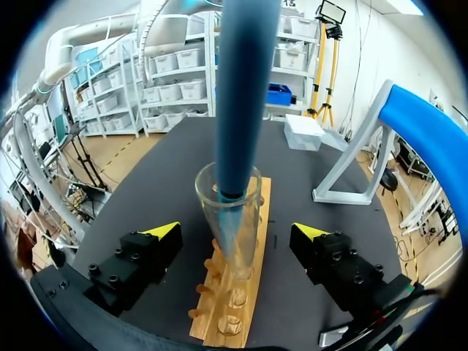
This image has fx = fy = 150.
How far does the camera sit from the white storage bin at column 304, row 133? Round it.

The distance between the lens and the white storage bin at column 304, row 133 is 0.40m.

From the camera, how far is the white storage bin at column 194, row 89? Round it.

The camera's distance to the white storage bin at column 194, row 89 comes out to 1.61m.

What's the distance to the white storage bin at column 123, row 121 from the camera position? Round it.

The camera sees the white storage bin at column 123, row 121 at a depth of 2.17m.

